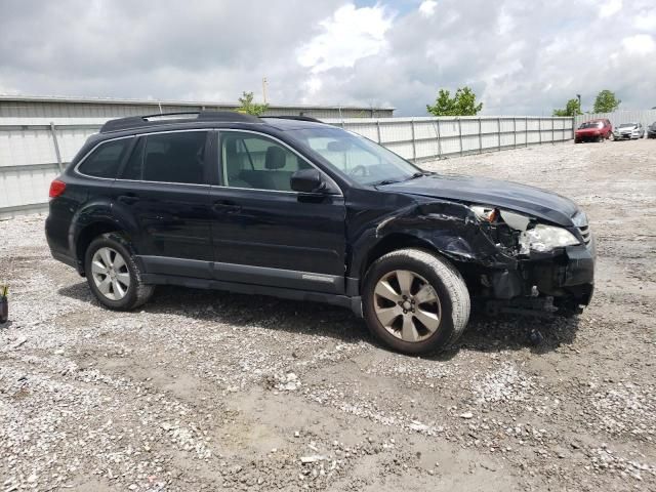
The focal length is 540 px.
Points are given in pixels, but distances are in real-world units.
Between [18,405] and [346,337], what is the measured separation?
91.1 inches

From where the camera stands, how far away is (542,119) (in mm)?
40188

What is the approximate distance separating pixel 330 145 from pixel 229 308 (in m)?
1.85

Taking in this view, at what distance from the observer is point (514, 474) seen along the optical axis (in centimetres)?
262

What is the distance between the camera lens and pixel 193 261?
4.76m

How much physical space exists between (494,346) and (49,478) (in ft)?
9.75

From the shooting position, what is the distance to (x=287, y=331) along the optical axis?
14.8 ft

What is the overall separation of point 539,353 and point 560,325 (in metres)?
0.60

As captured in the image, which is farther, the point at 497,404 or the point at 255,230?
the point at 255,230

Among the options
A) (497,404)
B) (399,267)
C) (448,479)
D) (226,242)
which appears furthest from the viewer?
(226,242)

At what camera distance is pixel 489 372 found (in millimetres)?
3637

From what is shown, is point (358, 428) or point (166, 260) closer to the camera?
point (358, 428)

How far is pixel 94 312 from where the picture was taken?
5.25m

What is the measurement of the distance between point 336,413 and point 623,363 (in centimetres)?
202

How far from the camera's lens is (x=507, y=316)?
15.0 ft

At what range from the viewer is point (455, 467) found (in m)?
2.69

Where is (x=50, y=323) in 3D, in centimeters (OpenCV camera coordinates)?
(-255, 71, 498)

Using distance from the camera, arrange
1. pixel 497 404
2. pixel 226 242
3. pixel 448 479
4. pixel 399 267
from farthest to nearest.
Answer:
1. pixel 226 242
2. pixel 399 267
3. pixel 497 404
4. pixel 448 479

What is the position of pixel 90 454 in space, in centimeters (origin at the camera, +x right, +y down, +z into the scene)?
(-127, 111, 289)

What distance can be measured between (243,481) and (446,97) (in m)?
49.4

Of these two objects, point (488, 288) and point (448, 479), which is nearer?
point (448, 479)

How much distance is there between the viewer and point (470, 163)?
24.4 metres

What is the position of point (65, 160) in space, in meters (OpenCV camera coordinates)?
(-6.46, -2.10, 13.28)
